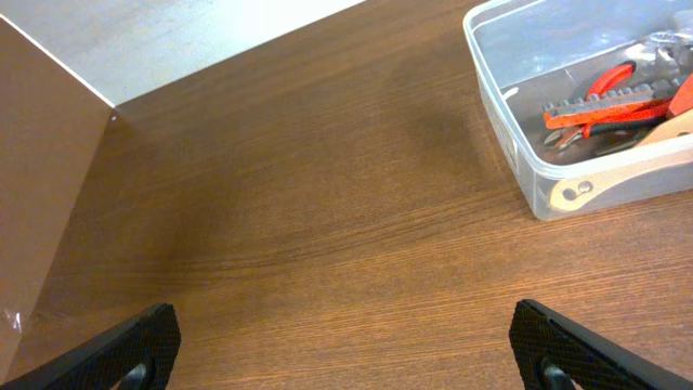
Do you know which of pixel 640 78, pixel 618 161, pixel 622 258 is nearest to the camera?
pixel 618 161

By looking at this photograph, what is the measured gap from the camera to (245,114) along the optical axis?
20.70 inches

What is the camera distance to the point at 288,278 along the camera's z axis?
0.361 metres

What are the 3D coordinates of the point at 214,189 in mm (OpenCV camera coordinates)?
(-178, -9, 470)

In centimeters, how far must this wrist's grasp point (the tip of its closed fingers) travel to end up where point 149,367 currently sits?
4.8

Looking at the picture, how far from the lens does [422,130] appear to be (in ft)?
1.286

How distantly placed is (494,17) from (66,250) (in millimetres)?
641

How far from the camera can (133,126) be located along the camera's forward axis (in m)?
0.633

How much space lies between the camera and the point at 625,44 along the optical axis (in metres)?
0.347

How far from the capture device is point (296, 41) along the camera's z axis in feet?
1.878

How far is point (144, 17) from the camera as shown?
1.837 ft

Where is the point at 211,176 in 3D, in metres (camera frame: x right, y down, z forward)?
(-0.188, -0.027, 0.484)

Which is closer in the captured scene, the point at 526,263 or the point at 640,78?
the point at 526,263

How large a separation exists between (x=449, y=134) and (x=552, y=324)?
1.044ft

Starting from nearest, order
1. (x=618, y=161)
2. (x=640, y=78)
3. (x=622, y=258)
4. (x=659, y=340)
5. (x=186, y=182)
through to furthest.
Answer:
(x=618, y=161) → (x=659, y=340) → (x=622, y=258) → (x=640, y=78) → (x=186, y=182)

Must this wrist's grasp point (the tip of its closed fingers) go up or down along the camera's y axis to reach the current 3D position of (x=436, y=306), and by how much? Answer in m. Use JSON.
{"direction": "down", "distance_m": 0.059}

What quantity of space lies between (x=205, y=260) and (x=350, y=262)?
18.5cm

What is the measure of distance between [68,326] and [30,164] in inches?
10.46

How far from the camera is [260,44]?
1.990 ft

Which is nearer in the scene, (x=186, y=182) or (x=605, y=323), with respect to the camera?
(x=605, y=323)

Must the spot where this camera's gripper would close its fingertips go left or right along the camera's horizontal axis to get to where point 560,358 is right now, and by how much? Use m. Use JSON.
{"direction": "right", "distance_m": 0.047}

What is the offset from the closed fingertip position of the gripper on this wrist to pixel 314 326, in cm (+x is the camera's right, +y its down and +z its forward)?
(-3.0, 8.8, 23.1)

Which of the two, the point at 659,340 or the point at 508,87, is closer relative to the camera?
the point at 659,340

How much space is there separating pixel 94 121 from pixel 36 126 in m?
0.106

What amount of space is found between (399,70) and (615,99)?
9.35 inches

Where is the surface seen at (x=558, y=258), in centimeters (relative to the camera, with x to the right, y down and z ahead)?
(16.9, 5.0, 28.1)

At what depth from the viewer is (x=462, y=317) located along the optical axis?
11.24 inches
